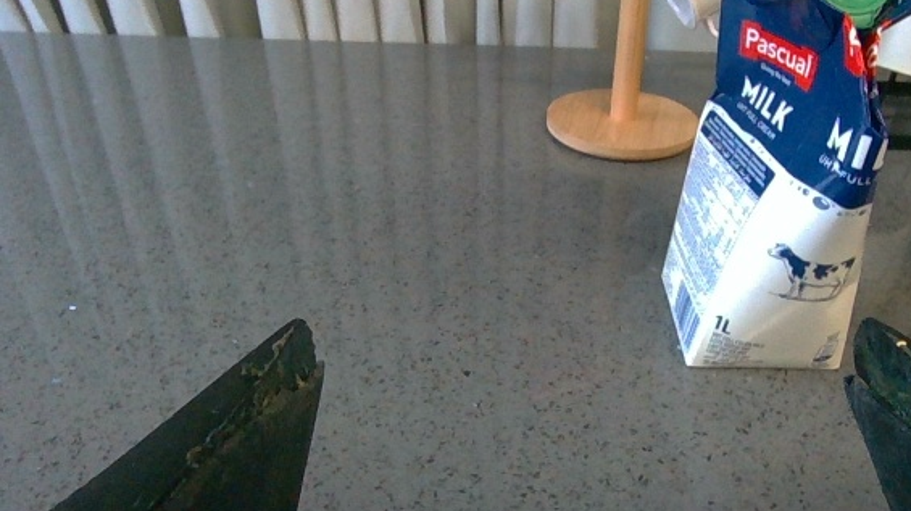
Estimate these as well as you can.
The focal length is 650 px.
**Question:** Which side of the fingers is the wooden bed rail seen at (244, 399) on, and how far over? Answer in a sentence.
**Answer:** I'd need a view that shows the wooden bed rail, and this one doesn't.

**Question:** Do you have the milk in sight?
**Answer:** yes

